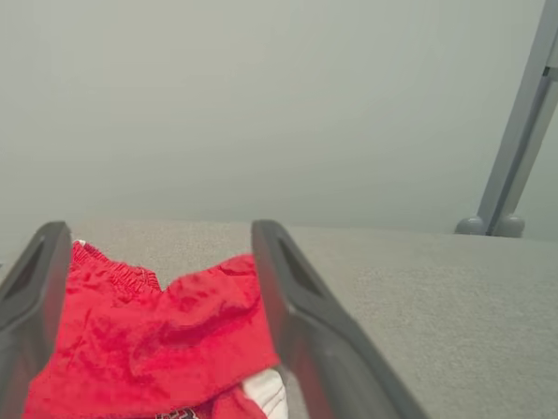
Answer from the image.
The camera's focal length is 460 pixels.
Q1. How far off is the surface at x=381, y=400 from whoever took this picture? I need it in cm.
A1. The surface at x=381, y=400 appears at a camera distance of 7.1 centimetres.

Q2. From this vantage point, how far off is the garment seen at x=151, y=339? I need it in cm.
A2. The camera sees the garment seen at x=151, y=339 at a depth of 29.5 centimetres.

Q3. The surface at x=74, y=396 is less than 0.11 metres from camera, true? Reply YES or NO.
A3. NO

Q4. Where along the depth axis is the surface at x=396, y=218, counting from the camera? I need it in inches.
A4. Seen from the camera, the surface at x=396, y=218 lies at a depth of 34.5 inches.

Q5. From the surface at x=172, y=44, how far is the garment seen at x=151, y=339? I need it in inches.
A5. The real-world distance between the surface at x=172, y=44 and the garment seen at x=151, y=339 is approximately 20.4 inches.

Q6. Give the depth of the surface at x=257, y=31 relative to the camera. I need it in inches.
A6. The distance from the camera to the surface at x=257, y=31 is 27.2 inches.

